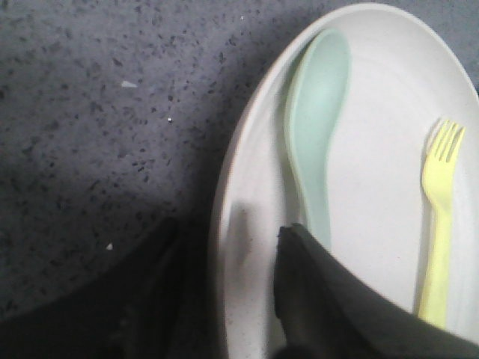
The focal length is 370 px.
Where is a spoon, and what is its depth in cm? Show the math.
Pixel: (317, 127)
Opposite edges: (303, 210), (324, 30)
Apparent size = sqrt((324 - 303)**2 + (210 - 30)**2) = 181 px
True size ~ 7.3 cm
Depth = focal length * true size / apparent size = 370 * 7.3 / 181 = 14.9 cm
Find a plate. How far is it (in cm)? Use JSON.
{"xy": [390, 96], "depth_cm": 20.8}
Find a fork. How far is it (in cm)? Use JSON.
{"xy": [439, 217], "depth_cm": 21.8}
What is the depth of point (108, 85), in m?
0.120
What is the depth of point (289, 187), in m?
0.156
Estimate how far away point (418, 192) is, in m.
0.221
